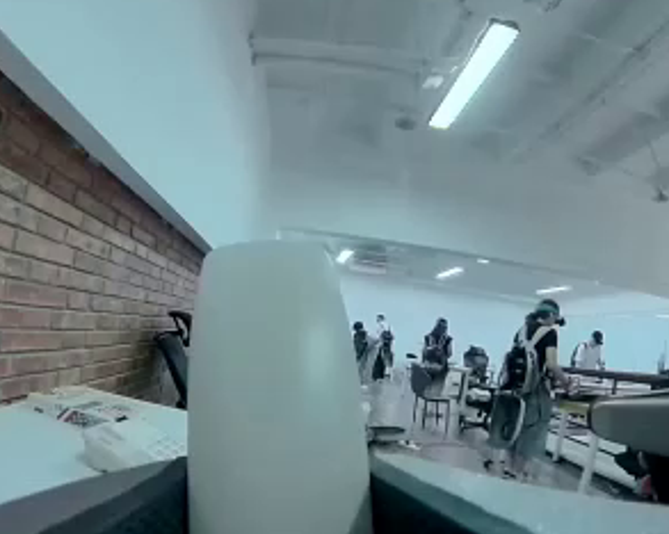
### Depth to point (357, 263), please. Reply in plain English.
Point (357, 263) lies at roughly 5.43 metres from the camera.

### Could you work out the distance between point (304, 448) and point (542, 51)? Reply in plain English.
Taking depth into account, point (304, 448) and point (542, 51) are 3.44 metres apart.

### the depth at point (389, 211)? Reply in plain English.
The picture puts point (389, 211) at a depth of 3.74 metres.

